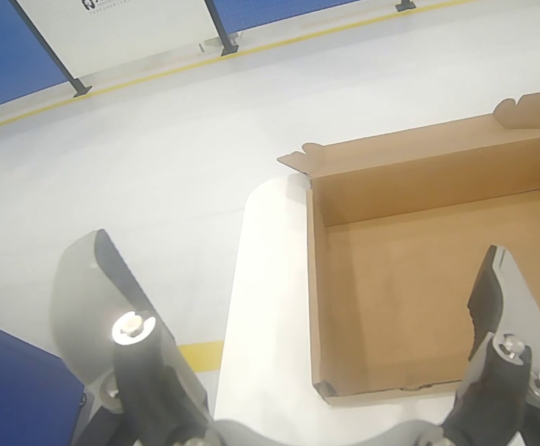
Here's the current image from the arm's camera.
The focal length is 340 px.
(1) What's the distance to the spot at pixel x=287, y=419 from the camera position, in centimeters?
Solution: It's roughly 28.6 centimeters from the lens.
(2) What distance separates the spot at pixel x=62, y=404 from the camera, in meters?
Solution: Depth: 1.104 meters.
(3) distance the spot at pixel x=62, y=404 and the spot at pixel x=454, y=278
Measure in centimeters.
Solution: The distance is about 126.4 centimeters.
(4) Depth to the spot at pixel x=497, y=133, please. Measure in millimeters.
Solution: 377 millimeters or so.
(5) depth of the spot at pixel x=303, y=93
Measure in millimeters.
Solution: Somewhere near 2189 millimeters.
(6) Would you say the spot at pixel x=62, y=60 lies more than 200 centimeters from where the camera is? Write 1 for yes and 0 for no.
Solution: 1
